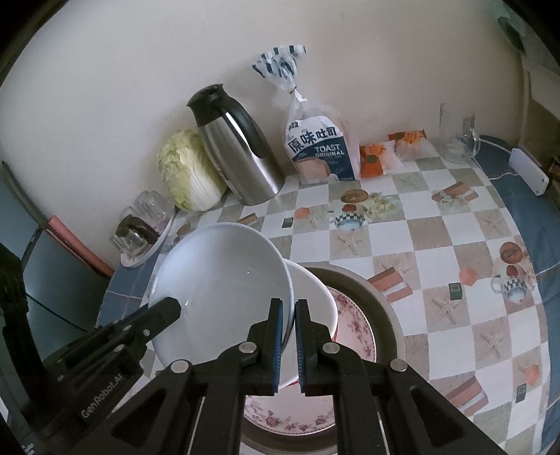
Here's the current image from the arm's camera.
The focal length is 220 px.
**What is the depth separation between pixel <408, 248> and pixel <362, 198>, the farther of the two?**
9.9 cm

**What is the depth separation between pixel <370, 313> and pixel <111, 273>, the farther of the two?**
111.2 cm

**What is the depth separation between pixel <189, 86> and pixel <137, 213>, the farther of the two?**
19.9 cm

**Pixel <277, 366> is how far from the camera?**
6.8 cm

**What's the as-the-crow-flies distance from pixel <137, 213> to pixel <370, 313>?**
71.5 cm

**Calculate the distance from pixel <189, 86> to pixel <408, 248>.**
56.9 cm

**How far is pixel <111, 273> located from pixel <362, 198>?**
179.1 cm

